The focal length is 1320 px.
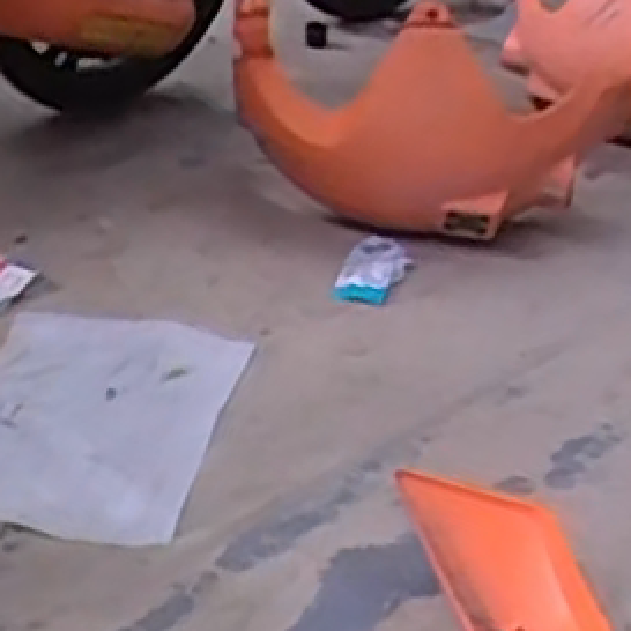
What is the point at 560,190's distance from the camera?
152.8 cm

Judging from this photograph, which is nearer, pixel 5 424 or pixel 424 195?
pixel 5 424

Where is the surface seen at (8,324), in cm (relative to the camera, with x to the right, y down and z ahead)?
(-29.9, 0.9, 127.8)

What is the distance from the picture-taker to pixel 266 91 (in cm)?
150.0

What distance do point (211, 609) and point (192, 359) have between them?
339 mm

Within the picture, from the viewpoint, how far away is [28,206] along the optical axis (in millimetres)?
1689

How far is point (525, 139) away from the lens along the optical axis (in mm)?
1458

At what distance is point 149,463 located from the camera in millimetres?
1083

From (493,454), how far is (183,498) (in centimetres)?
28.2

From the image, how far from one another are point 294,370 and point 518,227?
1.353 ft

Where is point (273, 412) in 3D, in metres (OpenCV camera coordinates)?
(-0.037, 0.086, 1.165)

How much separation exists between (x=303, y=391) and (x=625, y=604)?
1.220 ft

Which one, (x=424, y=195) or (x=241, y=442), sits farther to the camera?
(x=424, y=195)

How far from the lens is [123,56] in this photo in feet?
5.643

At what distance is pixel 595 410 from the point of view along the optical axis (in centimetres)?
121.9

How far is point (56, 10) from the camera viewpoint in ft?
5.197

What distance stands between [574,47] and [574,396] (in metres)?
0.966

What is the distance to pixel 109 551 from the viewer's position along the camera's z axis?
0.991 metres

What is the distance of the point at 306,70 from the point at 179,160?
0.494 m

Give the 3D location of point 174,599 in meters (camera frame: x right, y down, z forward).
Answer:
(-0.103, 0.208, 0.949)
